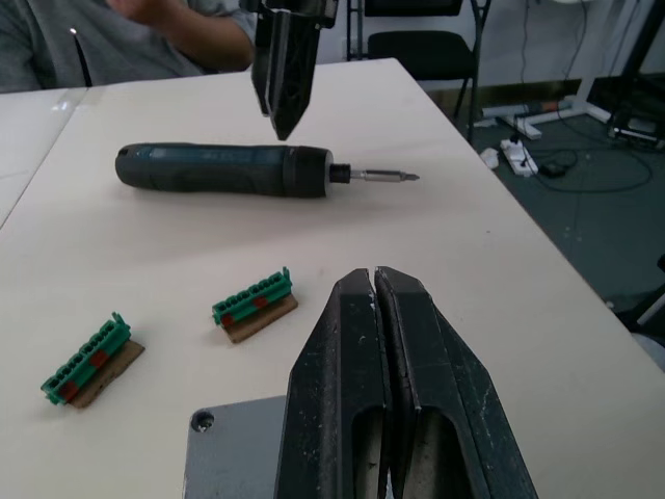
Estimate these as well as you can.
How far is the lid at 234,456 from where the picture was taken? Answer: 0.124m
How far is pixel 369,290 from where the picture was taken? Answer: 0.078m
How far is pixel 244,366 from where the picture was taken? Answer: 0.211m
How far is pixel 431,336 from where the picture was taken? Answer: 0.067m
